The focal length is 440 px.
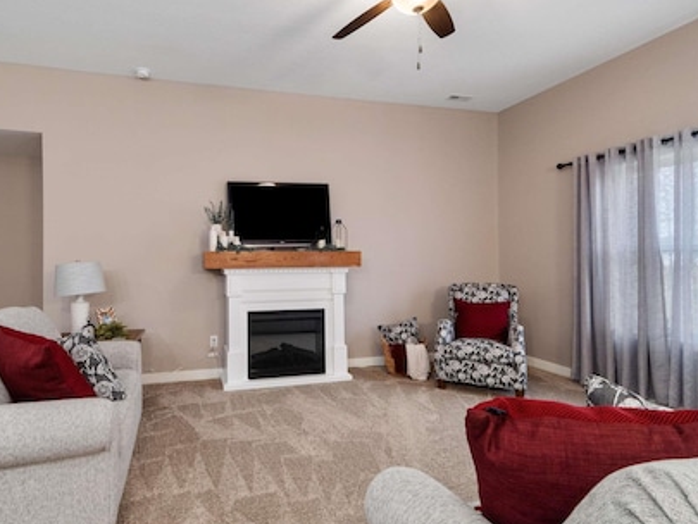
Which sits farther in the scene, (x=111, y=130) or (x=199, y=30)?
(x=111, y=130)

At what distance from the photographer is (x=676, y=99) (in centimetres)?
332

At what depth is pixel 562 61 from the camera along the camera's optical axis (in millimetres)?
3748

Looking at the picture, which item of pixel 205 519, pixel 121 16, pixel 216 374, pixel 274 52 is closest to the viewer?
pixel 205 519

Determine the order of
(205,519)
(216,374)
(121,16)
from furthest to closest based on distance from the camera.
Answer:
(216,374) > (121,16) > (205,519)

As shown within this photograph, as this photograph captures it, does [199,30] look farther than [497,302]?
No

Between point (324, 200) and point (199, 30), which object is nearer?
point (199, 30)

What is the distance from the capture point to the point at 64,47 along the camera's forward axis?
10.0 ft

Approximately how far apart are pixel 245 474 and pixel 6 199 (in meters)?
4.06

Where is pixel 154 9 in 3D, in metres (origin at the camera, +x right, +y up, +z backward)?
(-1.27, 1.63, -2.64)

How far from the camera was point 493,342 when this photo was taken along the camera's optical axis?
389 cm

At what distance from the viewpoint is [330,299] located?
415 centimetres

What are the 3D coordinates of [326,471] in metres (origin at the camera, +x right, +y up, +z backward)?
(-0.14, -1.10, -2.36)

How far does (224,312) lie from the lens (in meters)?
4.02

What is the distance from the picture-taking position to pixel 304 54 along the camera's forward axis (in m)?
3.39

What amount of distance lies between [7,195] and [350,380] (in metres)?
4.02

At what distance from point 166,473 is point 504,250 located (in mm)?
3998

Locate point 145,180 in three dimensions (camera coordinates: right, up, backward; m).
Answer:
(-1.86, 0.75, -3.75)

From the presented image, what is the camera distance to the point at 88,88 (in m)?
3.54

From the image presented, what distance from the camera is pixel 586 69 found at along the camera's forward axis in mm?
3961

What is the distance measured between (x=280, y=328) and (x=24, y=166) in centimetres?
324

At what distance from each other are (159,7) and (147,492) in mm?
2803

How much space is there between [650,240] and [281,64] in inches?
124
